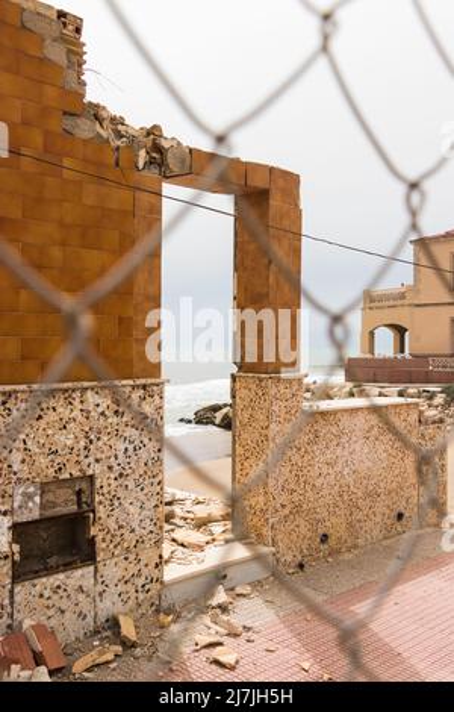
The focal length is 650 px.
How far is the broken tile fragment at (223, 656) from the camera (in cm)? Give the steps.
Edges: (212, 650), (238, 663)
Actual span ~ 20.2 cm
Span in pixels = sqrt((238 - 212)**2 + (663 - 650)**2) = 29 px
Distance = focal length * actual span / span in pixels = 650 * 20.2 / 29 = 452.8 cm
